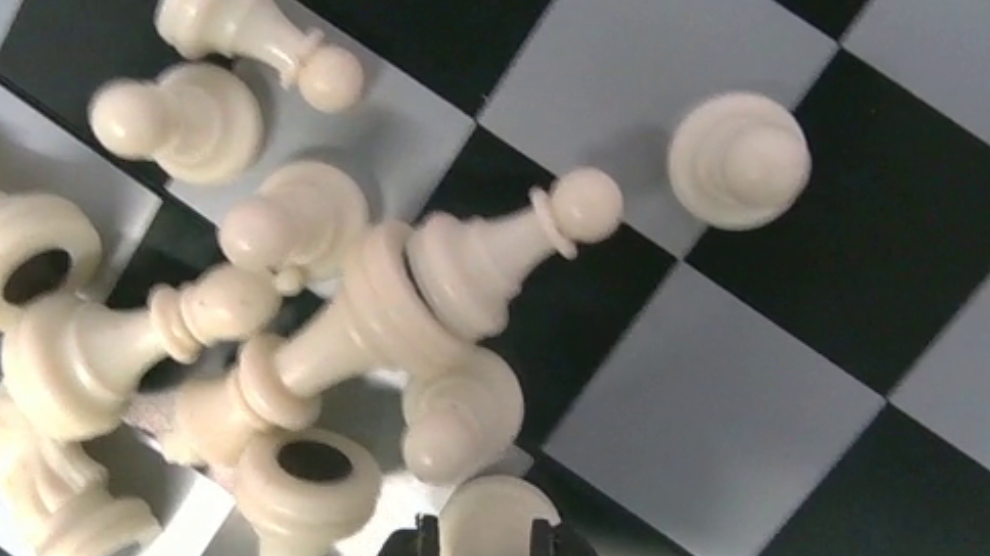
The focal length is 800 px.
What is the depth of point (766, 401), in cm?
10.3
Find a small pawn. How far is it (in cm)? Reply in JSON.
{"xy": [461, 411], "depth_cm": 9.6}
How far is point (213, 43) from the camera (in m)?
0.096
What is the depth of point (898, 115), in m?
0.095
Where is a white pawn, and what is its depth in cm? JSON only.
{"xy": [215, 7], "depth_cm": 9.2}
